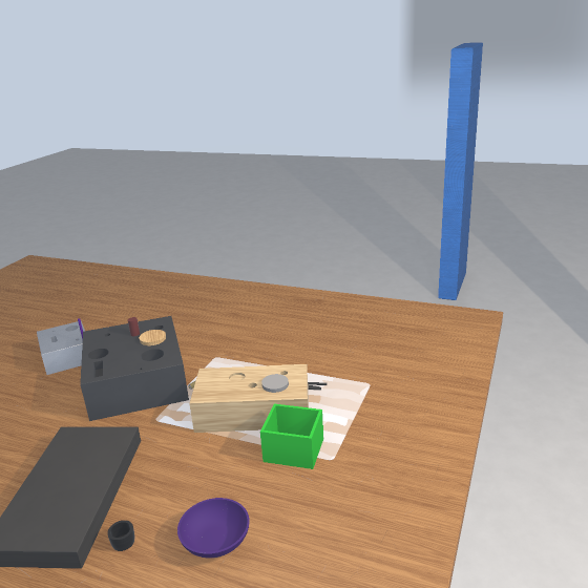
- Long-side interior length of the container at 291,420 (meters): 0.07 m
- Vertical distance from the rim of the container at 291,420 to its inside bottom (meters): 0.05 m
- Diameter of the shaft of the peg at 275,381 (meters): 0.05 m
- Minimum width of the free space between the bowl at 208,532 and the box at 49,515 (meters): 0.12 m
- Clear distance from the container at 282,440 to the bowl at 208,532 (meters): 0.11 m
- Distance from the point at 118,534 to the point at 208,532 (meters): 0.12 m
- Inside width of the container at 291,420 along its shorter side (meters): 0.06 m
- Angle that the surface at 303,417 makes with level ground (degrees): 90°
